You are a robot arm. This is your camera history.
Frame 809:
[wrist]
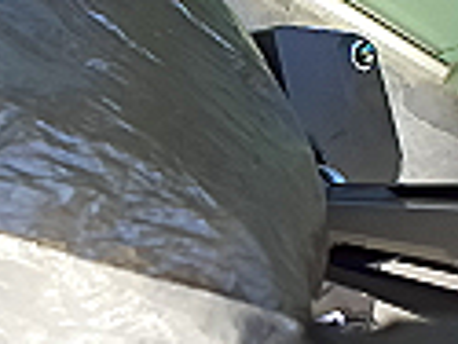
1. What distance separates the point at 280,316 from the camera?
The point at 280,316 sits about 0.129 meters away.
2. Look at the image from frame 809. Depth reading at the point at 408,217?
Roughly 0.194 meters.
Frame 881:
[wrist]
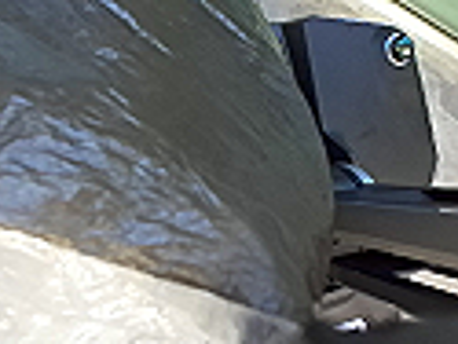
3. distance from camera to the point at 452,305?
The camera is 0.159 meters from the point at 452,305.
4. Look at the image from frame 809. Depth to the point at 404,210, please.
Maybe 0.197 meters.
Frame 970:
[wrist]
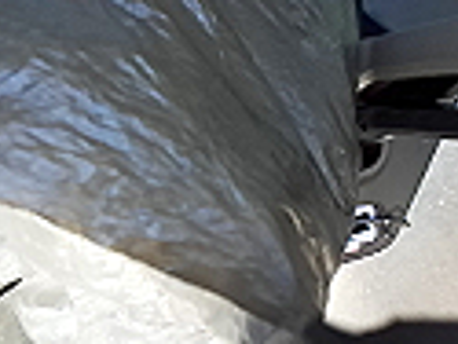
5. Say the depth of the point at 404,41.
It's about 0.230 meters away.
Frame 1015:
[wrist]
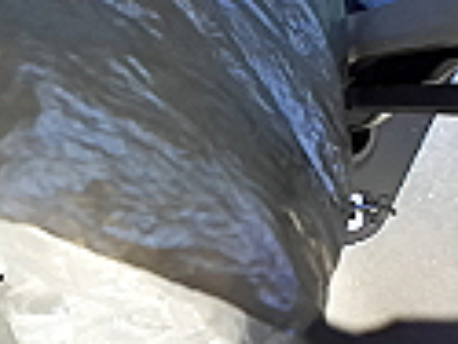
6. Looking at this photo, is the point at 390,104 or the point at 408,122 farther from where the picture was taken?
Probably the point at 408,122.
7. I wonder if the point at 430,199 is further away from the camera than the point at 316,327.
yes
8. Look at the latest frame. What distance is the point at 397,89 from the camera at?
Approximately 0.235 meters.
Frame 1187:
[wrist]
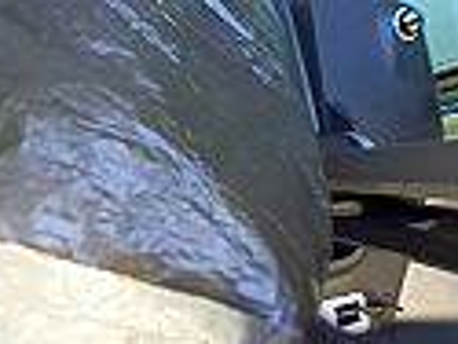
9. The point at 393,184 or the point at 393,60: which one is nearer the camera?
Pretty sure it's the point at 393,184.
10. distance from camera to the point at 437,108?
It's roughly 0.584 meters from the lens.
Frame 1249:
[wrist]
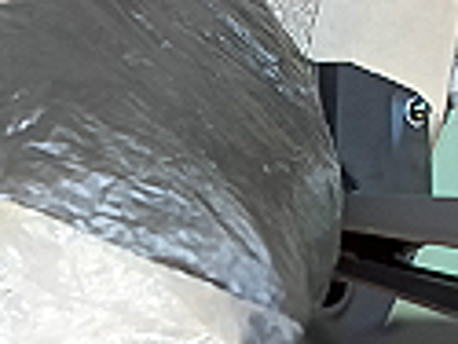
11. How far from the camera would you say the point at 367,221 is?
Roughly 0.238 meters from the viewpoint.
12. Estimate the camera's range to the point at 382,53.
Looks like 1.036 meters.
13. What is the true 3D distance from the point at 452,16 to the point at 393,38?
~0.302 meters
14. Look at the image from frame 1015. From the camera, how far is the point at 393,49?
Roughly 0.231 meters.
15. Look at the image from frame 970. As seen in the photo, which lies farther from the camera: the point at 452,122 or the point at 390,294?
That would be the point at 390,294.
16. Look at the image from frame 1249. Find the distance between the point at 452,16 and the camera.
It's roughly 1.177 meters from the lens.
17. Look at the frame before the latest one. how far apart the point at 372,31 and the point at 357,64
Somewhere around 0.068 meters.
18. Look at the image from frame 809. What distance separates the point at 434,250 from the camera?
Maybe 0.185 meters.
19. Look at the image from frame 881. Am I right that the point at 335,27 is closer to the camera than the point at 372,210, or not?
no
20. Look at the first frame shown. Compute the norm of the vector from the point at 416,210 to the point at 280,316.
It comes to 0.111 meters.
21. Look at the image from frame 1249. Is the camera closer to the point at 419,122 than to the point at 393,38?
yes
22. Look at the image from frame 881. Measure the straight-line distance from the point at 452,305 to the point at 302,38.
Roughly 0.471 meters.
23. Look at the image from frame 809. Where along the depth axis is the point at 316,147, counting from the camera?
I'd estimate 0.553 meters.
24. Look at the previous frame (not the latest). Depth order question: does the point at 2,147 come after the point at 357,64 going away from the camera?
no
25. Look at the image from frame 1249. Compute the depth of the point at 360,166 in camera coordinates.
It's roughly 0.578 meters from the lens.
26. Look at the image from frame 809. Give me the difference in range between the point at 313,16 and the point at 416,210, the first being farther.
That's about 0.765 meters.
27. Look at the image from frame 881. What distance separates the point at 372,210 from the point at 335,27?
Roughly 0.428 meters in a straight line.
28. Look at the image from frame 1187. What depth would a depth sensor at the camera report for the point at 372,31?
About 0.548 meters.
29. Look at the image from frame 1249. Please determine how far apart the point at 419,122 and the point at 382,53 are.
Roughly 0.487 meters.
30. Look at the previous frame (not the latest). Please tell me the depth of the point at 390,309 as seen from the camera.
Roughly 0.496 meters from the viewpoint.
